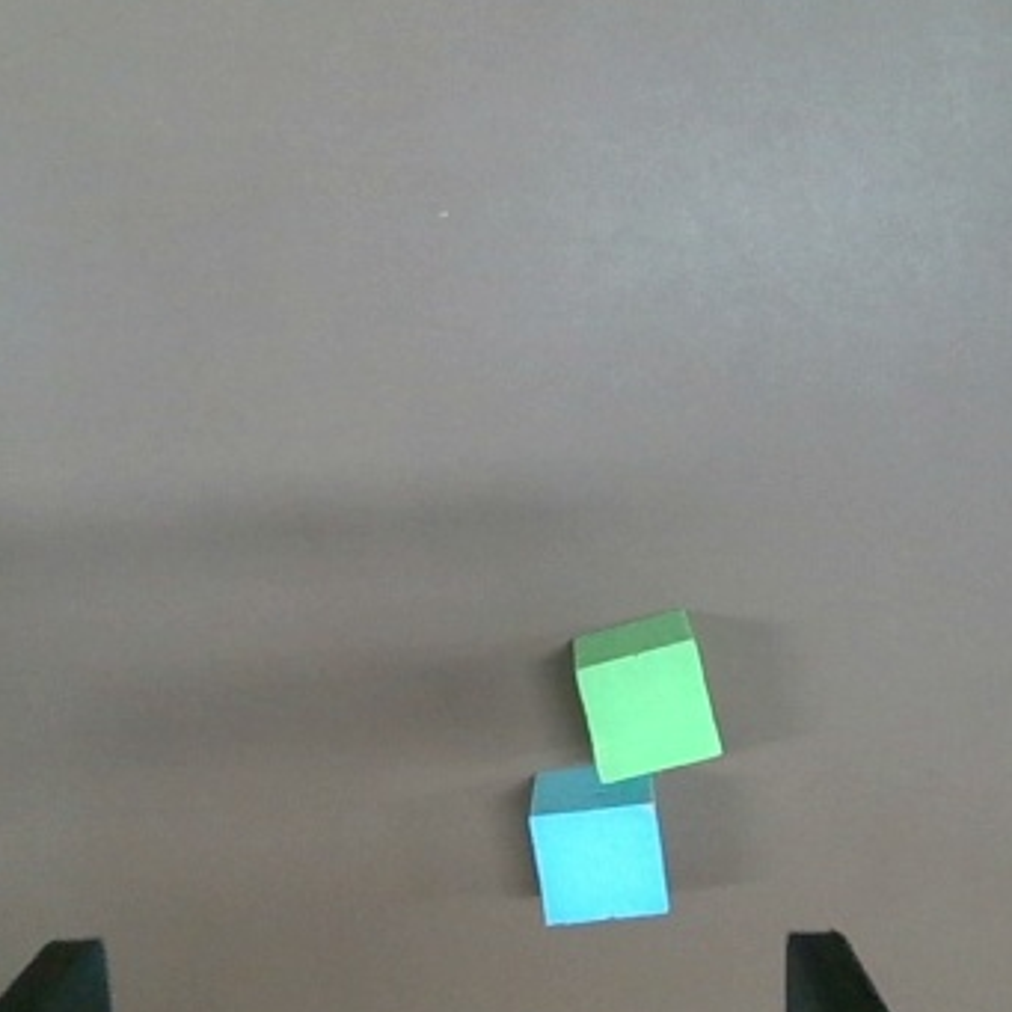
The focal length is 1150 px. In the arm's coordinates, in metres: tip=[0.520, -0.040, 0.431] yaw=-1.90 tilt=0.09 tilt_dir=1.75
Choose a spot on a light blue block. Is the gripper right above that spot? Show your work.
Light blue block: at (595, 832)
Where the gripper would land: (565, 514)
Gap right in the picture ≈ 0.014 m
Gap up in the picture ≈ -0.149 m
Picture right, in the arm's axes = (cos(yaw), sin(yaw)) = (cos(-1.90), sin(-1.90)) = (-0.323, -0.946)
Picture up, in the arm's axes = (-sin(yaw), cos(yaw)) = (0.946, -0.323)
Move = gap right × picture right + gap up × picture up = 0.014 × (-0.323, -0.946) + (-0.149) × (0.946, -0.323) = (-0.145, 0.035) m
Target = tip + move = (0.520, -0.040) + (-0.145, 0.035) = (0.375, -0.005) m
Length of the move = √((-0.145)² + 0.035²) = 0.149 m
Lined up (within 0.02 m)? 0.149 ≥ 0.02, so no
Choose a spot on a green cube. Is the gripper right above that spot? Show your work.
Green cube: at (642, 669)
Where the gripper would land: (565, 514)
Gap right in the picture ≈ 0.037 m
Gap up in the picture ≈ -0.066 m
Picture right, in the arm's axes = (cos(yaw), sin(yaw)) = (cos(-1.90), sin(-1.90)) = (-0.323, -0.946)
Picture up, in the arm's axes = (-sin(yaw), cos(yaw)) = (0.946, -0.323)
Move = gap right × picture right + gap up × picture up = 0.037 × (-0.323, -0.946) + (-0.066) × (0.946, -0.323) = (-0.074, -0.014) m
Target = tip + move = (0.520, -0.040) + (-0.074, -0.014) = (0.446, -0.054) m
Length of the move = √((-0.074)² + (-0.014)²) = 0.075 m
Lined up (within 0.02 m)? 0.075 ≥ 0.02, so no
